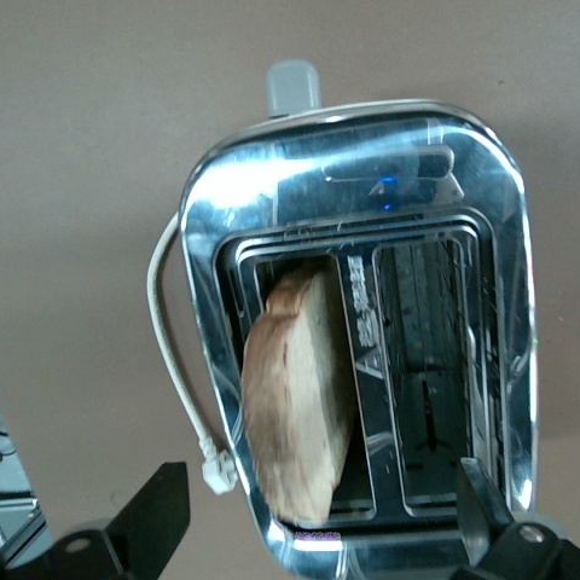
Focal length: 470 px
Q1. How far is the toaster at (496, 241) from my fingertips in millimetres? Tell me briefly.
A1. About 111 mm straight-line.

